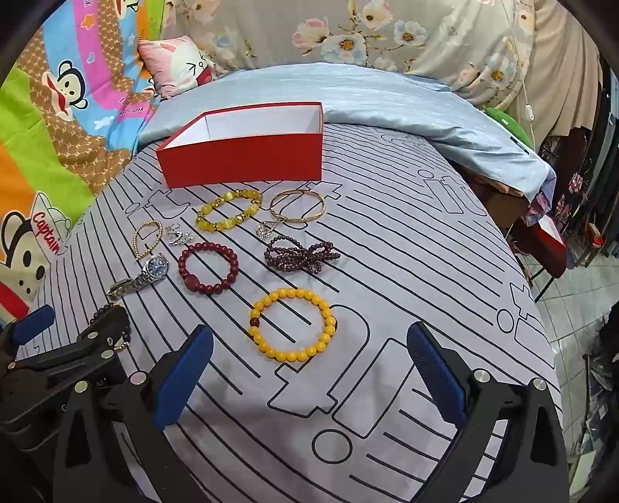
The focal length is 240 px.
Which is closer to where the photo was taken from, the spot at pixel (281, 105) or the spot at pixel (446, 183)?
The spot at pixel (446, 183)
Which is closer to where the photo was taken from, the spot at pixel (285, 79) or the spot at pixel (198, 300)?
The spot at pixel (198, 300)
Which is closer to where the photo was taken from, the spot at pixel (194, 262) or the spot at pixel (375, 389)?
The spot at pixel (375, 389)
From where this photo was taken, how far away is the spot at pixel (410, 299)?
About 7.4 inches
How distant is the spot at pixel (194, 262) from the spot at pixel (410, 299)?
About 8.0 inches
